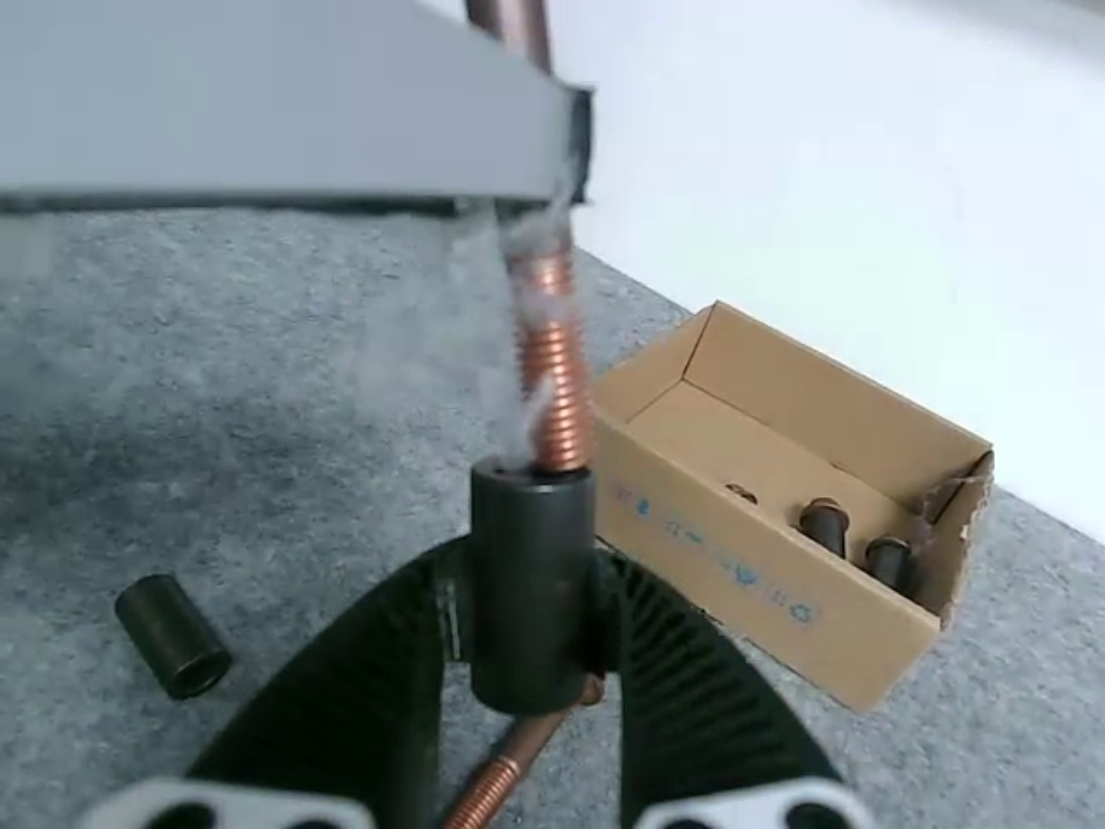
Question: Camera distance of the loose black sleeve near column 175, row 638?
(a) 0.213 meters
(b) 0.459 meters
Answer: a

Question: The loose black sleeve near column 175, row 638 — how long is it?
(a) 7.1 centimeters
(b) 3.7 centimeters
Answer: b

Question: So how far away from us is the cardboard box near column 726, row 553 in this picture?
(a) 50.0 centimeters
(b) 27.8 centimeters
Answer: b

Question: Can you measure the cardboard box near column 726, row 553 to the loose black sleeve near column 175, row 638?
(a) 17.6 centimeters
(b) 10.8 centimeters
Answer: a

